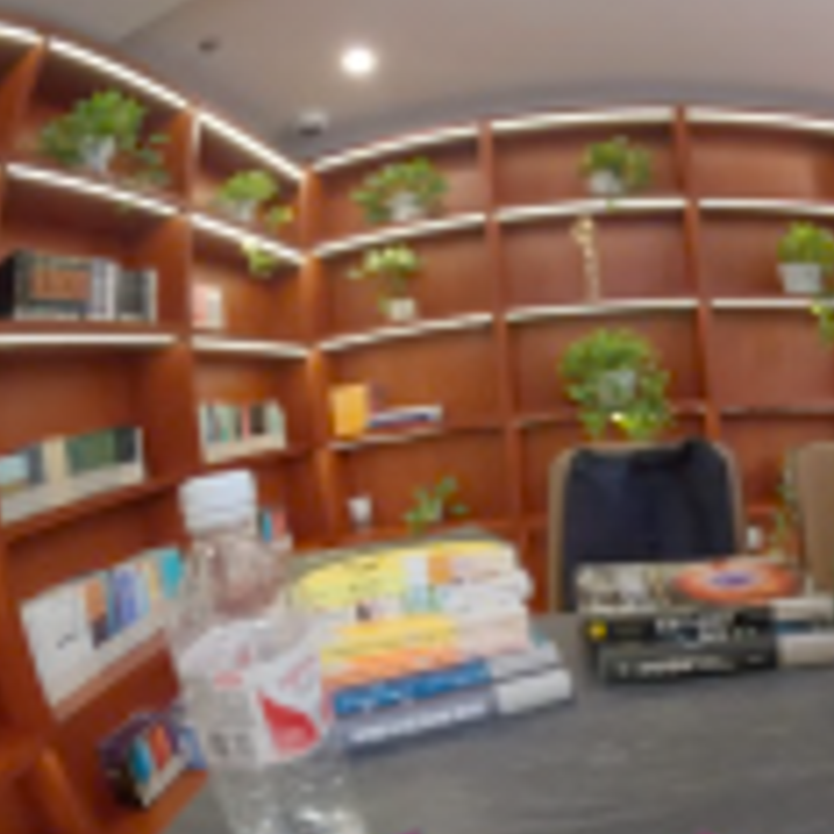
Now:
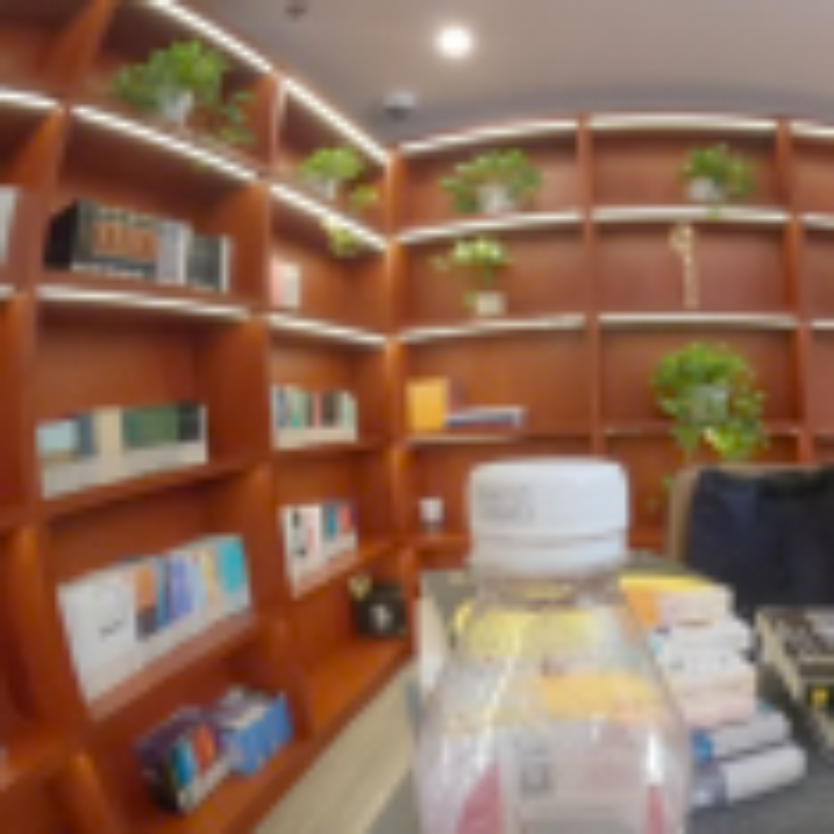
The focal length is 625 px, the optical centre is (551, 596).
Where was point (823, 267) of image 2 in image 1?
[724, 247]
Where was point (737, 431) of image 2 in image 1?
[644, 411]
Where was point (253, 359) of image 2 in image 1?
[181, 382]
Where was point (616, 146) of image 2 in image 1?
[518, 146]
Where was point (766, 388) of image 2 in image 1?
[670, 368]
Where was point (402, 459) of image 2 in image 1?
[329, 462]
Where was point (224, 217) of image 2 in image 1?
[148, 251]
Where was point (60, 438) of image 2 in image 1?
[14, 469]
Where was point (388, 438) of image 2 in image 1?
[315, 443]
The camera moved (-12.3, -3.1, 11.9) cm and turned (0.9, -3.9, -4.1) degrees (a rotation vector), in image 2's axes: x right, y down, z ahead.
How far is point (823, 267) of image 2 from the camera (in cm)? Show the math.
In image 1: (724, 247)
Lens distortion: too large to triangulate
Estimated depth ≈ 205.5 cm
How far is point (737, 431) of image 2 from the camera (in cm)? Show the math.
In image 1: (644, 411)
Lens distortion: too large to triangulate
Estimated depth ≈ 211.0 cm
